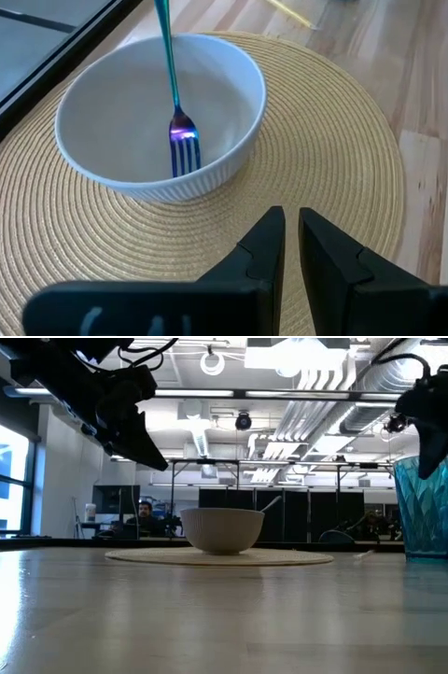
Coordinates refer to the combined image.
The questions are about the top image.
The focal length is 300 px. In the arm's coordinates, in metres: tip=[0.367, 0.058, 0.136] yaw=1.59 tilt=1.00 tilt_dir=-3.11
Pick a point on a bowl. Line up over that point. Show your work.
Bowl: pixel (159, 112)
Going straight down, the gripper lands at: (287, 307)
Gap right in the image ≈ -0.112 m
Gap up in the image ≈ 0.156 m
Image right, in the arm's axes = (cos(yaw), sin(yaw)) = (cos(1.59), sin(1.59)) = (-0.019, 1.000)
Image up, in the arm's axes = (-sin(yaw), cos(yaw)) = (-1.000, -0.019)
Move = gap right × image right + gap up × image up = -0.112 × (-0.019, 1.000) + 0.156 × (-1.000, -0.019) = (-0.154, -0.115) m
New position = tip + move = (0.367, 0.058) + (-0.154, -0.115) = (0.213, -0.057) m
Length of the move = √((-0.154)² + (-0.115)²) = 0.192 m
Lined up already (within 0.02 m)? 0.192 ≥ 0.02, so no
